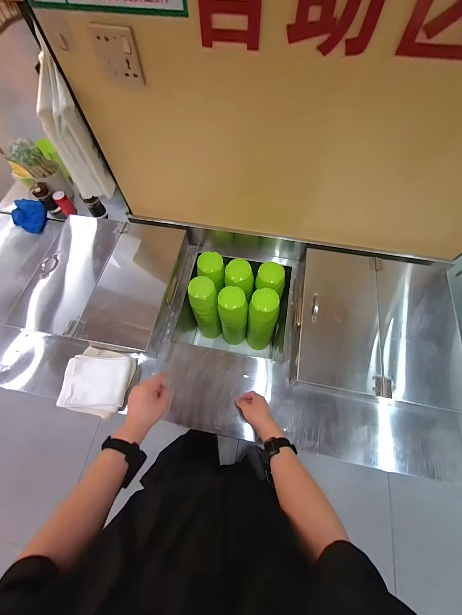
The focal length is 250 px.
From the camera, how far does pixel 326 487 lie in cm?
137.9

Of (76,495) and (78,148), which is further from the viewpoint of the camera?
(78,148)

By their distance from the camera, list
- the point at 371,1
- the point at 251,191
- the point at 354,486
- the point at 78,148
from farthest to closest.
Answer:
the point at 354,486 → the point at 251,191 → the point at 78,148 → the point at 371,1

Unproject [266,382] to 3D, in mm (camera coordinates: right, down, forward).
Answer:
(106, 226, 752)

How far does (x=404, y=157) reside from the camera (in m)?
0.58

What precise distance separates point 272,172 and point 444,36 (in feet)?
1.29

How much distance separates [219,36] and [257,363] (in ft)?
2.41

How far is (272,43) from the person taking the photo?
437mm

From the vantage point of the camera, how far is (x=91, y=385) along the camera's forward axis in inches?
27.50

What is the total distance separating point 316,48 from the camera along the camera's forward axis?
43.1 centimetres

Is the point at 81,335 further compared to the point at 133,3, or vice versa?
the point at 81,335

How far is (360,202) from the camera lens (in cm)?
70.5

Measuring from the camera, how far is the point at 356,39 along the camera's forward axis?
414 mm

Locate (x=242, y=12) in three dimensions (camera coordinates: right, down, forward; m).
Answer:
(0.018, -0.488, 0.412)

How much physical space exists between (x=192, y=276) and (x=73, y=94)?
55.7 cm

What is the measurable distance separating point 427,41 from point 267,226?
1.664ft

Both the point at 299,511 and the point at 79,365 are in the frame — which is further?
the point at 79,365

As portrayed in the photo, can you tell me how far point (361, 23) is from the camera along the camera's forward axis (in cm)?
39.7

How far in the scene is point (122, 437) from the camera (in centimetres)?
49.7

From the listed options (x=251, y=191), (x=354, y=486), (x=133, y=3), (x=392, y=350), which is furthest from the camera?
(x=392, y=350)

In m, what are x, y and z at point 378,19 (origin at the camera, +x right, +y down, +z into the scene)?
(0.232, -0.452, 0.391)

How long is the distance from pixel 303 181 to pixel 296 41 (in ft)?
1.07

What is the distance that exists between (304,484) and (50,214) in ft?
4.18
